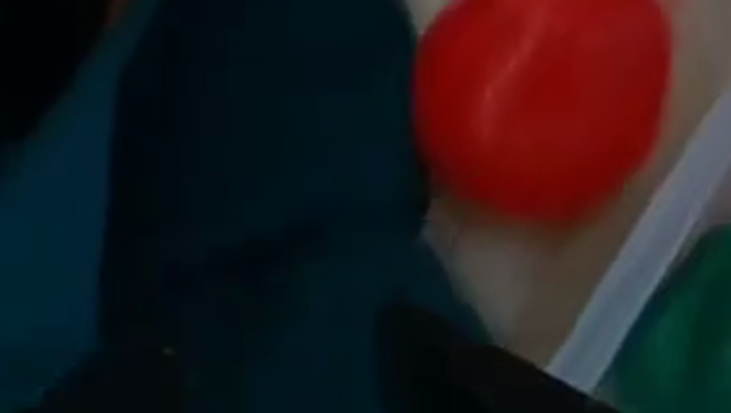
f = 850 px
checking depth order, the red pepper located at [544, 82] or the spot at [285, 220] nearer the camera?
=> It's the red pepper located at [544, 82].
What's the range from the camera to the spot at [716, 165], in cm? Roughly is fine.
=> It's 23 centimetres away.
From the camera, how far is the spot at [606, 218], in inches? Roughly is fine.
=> About 9 inches from the camera.
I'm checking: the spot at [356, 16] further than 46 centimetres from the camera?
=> No.
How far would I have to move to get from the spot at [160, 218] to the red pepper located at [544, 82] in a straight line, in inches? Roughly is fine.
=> It comes to 4 inches.
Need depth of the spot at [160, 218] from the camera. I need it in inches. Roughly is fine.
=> The camera is 8 inches from the spot at [160, 218].
